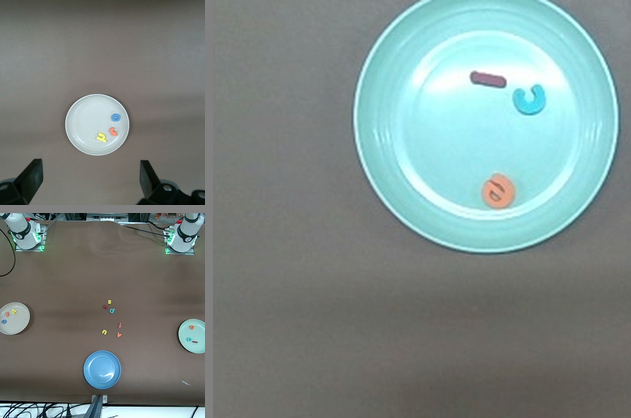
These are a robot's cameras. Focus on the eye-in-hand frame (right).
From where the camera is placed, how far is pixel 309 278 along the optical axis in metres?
0.578

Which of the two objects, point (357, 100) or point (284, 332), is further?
point (284, 332)

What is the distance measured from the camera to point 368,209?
567 millimetres

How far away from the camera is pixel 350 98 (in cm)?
56.0

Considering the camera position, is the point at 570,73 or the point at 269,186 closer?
the point at 570,73

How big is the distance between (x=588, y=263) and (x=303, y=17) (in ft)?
0.954

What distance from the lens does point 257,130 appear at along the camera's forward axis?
0.572 meters

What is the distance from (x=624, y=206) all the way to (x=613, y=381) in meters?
0.146

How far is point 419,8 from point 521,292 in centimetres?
23.1

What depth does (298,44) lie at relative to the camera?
561mm

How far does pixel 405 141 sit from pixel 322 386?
21.3 centimetres

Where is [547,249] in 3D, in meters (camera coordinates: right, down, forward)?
(0.101, 0.033, 0.553)

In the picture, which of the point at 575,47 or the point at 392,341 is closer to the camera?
the point at 575,47

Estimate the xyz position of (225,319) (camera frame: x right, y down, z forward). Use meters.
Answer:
(-0.157, 0.090, 0.590)

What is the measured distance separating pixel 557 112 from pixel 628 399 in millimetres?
243

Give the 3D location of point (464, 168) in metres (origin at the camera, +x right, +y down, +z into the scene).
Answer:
(0.034, -0.031, 0.551)

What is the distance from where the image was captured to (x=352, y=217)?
0.569 meters

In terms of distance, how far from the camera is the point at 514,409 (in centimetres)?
56.9

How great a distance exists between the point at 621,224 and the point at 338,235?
226mm

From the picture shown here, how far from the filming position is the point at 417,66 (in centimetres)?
54.5

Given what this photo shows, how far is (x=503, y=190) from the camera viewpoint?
54.7cm
